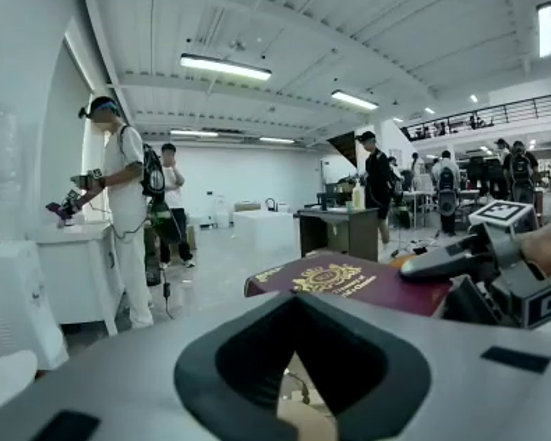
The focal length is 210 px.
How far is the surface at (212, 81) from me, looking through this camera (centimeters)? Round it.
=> The camera sees the surface at (212, 81) at a depth of 287 centimeters.
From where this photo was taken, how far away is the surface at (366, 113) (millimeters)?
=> The range from the camera to the surface at (366, 113) is 4660 millimeters.
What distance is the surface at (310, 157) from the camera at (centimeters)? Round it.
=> The surface at (310, 157) has a depth from the camera of 568 centimeters.
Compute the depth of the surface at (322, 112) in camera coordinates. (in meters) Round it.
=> In this image, the depth of the surface at (322, 112) is roughly 4.59 meters.
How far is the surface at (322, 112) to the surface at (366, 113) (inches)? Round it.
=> The Euclidean distance from the surface at (322, 112) to the surface at (366, 113) measures 47 inches.
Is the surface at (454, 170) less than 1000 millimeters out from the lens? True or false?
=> false
